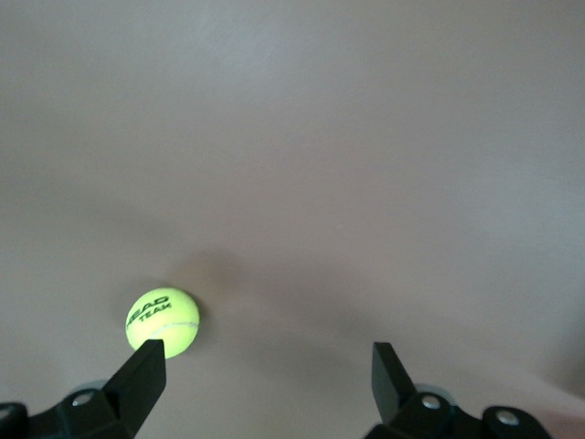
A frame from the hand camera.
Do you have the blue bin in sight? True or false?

false

What's the distance to the spot at (323, 250) from the camera position?

14.4 inches

does the ball sit further than 20 inches away from the lens
True or false?

false

What is the distance between the spot at (346, 265) and the spot at (479, 369), measured point to point?

7.7 inches

